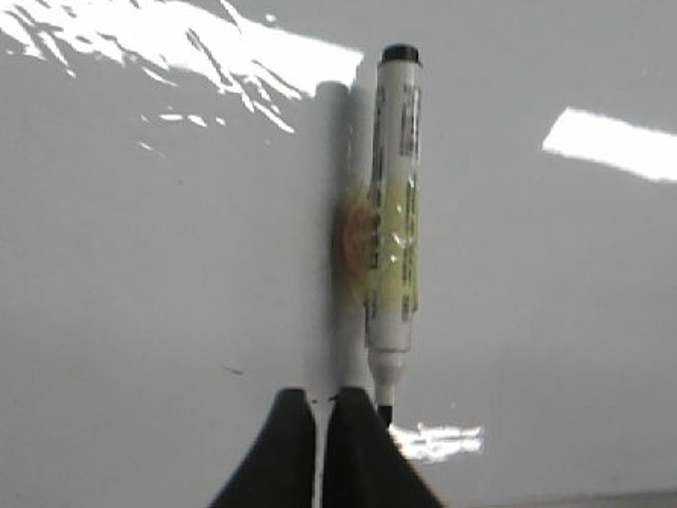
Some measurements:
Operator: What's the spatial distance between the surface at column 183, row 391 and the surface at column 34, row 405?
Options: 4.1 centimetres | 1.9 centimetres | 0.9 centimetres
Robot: 4.1 centimetres
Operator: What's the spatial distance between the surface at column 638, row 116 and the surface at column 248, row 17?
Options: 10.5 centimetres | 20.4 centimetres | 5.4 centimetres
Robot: 20.4 centimetres
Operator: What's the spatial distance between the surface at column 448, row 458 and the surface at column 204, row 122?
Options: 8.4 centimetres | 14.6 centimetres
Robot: 14.6 centimetres
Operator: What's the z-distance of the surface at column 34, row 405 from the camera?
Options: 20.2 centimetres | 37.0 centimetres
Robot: 20.2 centimetres
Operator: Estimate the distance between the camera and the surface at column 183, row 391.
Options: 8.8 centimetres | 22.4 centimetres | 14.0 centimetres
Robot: 22.4 centimetres
